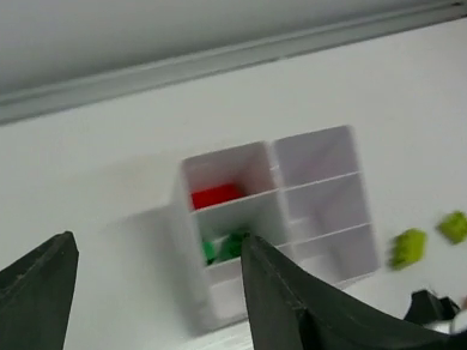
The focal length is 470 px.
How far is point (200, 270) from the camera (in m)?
0.459
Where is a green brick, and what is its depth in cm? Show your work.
Location: (408, 245)
Opposite edges: (405, 266), (412, 229)
Size in the image = sqrt((412 - 405)**2 + (266 - 229)**2) = 38 px
Real size ~ 4.7 cm
Depth = focal length * real size / size in the image = 470 * 4.7 / 38 = 58.1 cm
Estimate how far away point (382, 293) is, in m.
0.556
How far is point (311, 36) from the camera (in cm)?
73.4
